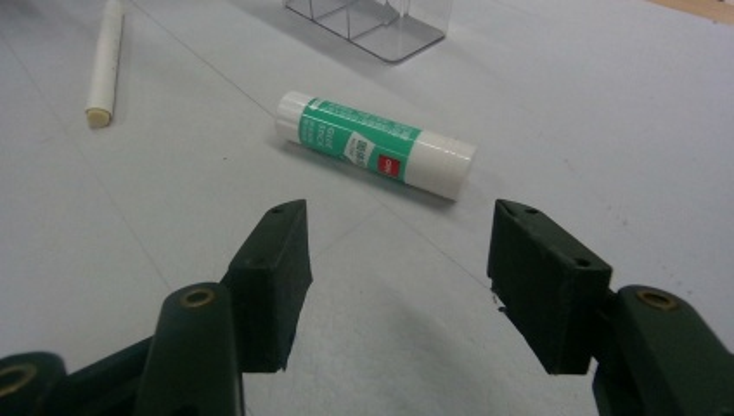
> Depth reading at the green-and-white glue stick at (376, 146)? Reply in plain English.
The green-and-white glue stick at (376, 146) sits 6.6 inches from the camera.
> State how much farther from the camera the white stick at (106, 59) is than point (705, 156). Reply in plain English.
Subtracting the depth of point (705, 156) from that of the white stick at (106, 59) gives 1.8 inches.
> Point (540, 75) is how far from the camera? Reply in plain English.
From where the picture was taken, point (540, 75) is about 9.4 inches away.
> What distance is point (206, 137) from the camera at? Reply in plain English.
Point (206, 137) sits 8.1 inches from the camera.
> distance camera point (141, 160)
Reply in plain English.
The distance between the camera and point (141, 160) comes out to 7.7 inches.
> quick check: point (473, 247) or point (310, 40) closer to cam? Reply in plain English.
Depth-wise, of point (473, 247) and point (310, 40), the nearer is point (473, 247).
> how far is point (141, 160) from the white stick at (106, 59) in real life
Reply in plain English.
The direct distance between the white stick at (106, 59) and point (141, 160) works out to 3.7 inches.
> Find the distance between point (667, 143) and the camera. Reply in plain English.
The distance between the lens and point (667, 143) is 7.8 inches.
